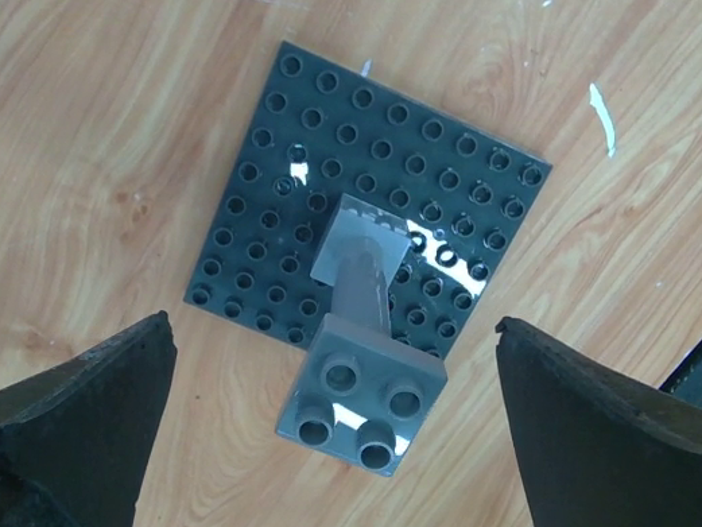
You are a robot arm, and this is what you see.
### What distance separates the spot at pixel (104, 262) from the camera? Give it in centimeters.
27.7 centimeters

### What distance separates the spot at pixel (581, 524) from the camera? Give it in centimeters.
9.9 centimeters

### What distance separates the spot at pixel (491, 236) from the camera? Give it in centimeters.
26.1 centimeters

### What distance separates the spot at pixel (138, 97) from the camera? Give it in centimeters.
25.2 centimeters

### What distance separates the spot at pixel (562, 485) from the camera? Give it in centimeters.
10.6 centimeters

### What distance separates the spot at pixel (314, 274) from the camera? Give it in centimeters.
24.2 centimeters

